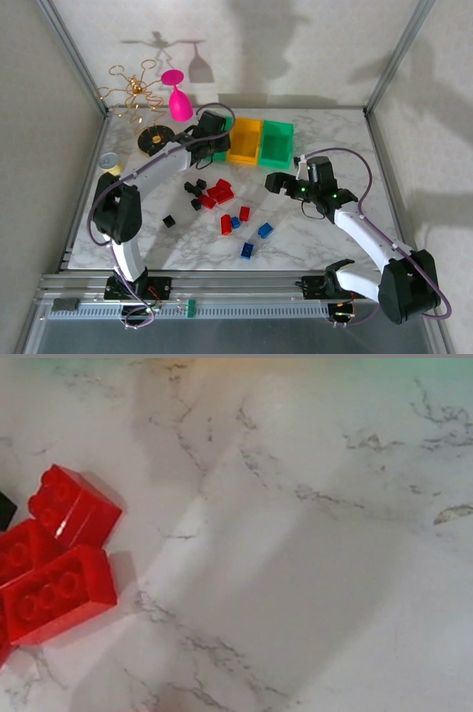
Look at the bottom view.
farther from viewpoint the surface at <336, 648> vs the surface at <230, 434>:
The surface at <230, 434>.
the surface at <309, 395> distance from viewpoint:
10.0 in.
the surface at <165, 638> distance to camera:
10.5 in.
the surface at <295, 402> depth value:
10.1 in.
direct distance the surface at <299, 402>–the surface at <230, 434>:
1.4 in.
